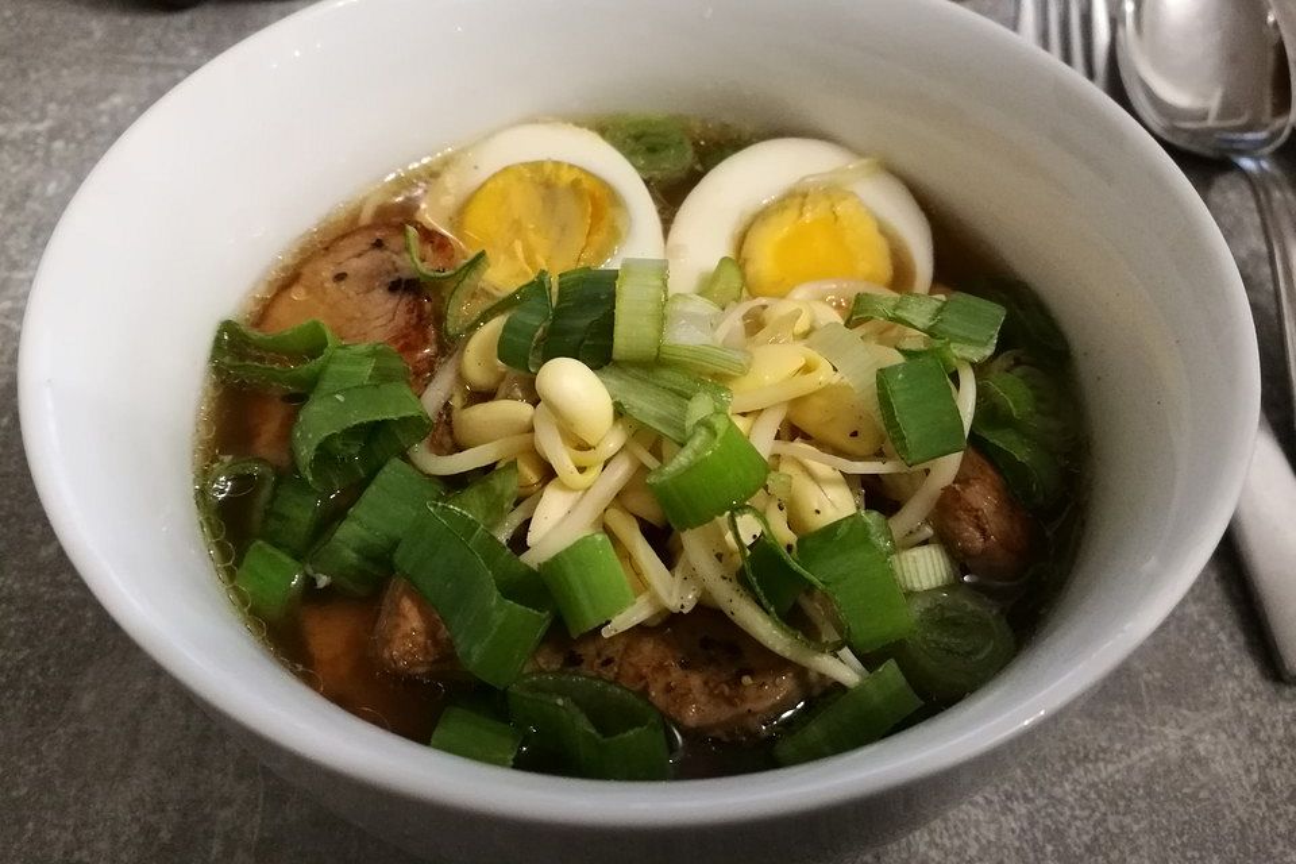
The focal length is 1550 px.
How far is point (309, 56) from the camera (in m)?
0.273
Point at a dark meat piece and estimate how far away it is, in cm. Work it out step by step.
Location: (694, 674)
Opposite edges: (543, 644), (818, 690)
Size in pixels = √((818 − 543)² + (690 − 644)²) = 279 px
Actual size ≈ 4.4 cm
Depth = focal length × actual size ÷ size in pixels = 1550 × 4.4 ÷ 279 = 24.4 cm
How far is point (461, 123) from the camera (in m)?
0.309
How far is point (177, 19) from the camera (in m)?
0.375
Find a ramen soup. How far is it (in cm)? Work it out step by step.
Location: (641, 454)
Opposite edges: (203, 447), (1080, 461)
Size in pixels = √((1080 − 203)² + (461 − 447)²) = 877 px
Actual size ≈ 14.4 cm
Depth = focal length × actual size ÷ size in pixels = 1550 × 14.4 ÷ 877 = 25.5 cm
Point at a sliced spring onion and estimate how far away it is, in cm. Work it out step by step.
Location: (475, 591)
Opposite edges: (421, 513), (525, 663)
Size in pixels = √((525 − 421)² + (663 − 513)²) = 183 px
Actual size ≈ 2.7 cm
Depth = focal length × actual size ÷ size in pixels = 1550 × 2.7 ÷ 183 = 22.9 cm
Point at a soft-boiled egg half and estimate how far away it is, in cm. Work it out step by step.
Location: (801, 222)
Opposite edges: (677, 216), (930, 227)
Size in pixels = √((930 − 677)² + (227 − 216)²) = 253 px
Actual size ≈ 4.9 cm
Depth = focal length × actual size ÷ size in pixels = 1550 × 4.9 ÷ 253 = 30.0 cm
